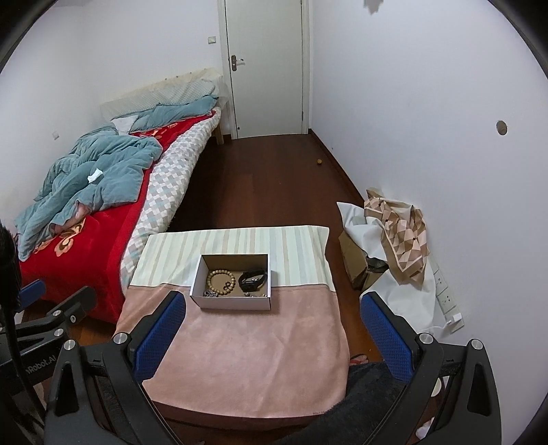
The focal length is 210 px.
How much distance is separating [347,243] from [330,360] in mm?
699

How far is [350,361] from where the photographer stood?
70.3 centimetres

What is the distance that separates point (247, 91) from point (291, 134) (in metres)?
0.767

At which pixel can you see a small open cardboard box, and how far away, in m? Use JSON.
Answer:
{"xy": [233, 303], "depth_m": 0.452}

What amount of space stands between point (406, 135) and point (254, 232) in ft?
2.656

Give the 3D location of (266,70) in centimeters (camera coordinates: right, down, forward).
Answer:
(-6.1, -173.4, 176.9)

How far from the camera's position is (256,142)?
7.387ft

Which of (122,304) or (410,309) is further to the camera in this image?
(410,309)

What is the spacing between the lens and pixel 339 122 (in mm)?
1486

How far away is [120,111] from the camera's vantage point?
5.492 feet

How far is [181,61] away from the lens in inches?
59.35

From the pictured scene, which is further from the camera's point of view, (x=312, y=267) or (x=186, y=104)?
(x=186, y=104)

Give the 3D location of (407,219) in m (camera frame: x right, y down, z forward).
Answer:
(0.608, -0.057, 0.814)

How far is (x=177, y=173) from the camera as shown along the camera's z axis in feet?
3.090

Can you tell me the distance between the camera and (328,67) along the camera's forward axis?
53.23 inches

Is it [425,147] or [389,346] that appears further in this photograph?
[425,147]

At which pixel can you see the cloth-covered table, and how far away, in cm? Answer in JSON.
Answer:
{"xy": [247, 346], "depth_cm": 41.8}

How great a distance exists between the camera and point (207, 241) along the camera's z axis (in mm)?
625

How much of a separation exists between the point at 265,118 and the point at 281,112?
0.639 ft

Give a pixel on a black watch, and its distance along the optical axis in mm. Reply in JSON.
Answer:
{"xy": [252, 279], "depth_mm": 535}

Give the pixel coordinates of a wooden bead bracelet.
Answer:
(221, 281)
